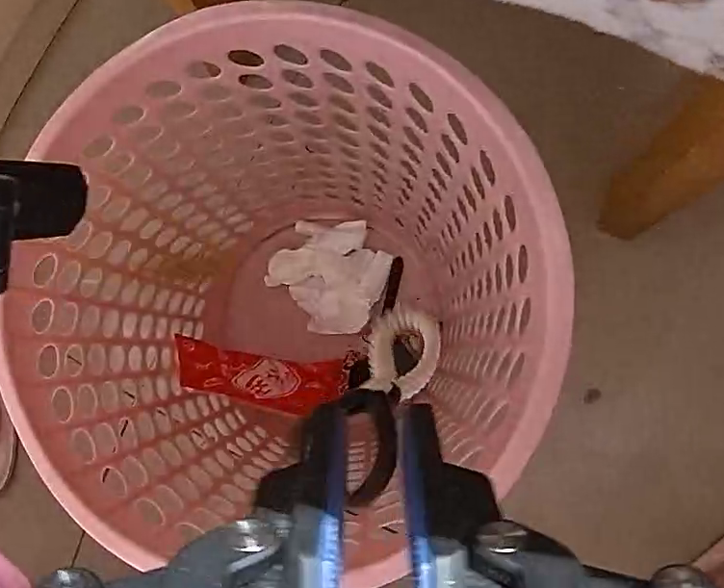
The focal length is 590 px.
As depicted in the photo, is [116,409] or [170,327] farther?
[170,327]

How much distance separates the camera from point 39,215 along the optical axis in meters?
0.13

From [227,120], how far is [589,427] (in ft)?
1.08

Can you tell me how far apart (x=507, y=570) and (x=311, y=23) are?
0.730 feet

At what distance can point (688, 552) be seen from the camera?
39.1 centimetres

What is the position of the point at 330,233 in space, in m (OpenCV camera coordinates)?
(-0.023, -0.044, 0.424)

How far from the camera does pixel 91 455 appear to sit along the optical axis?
0.796 feet

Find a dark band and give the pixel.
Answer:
(374, 458)

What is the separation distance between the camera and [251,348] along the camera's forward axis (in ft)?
1.41

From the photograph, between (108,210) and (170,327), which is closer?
(108,210)

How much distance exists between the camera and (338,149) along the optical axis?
342 mm

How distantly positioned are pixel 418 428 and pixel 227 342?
33.5cm

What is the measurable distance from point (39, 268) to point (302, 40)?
0.527 ft

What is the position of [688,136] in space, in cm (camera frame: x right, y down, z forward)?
(17.2, -8.2, 27.0)

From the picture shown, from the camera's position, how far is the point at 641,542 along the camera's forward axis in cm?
39.8

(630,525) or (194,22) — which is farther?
(630,525)

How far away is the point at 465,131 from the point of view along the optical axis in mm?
240

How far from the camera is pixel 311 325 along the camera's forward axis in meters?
0.42
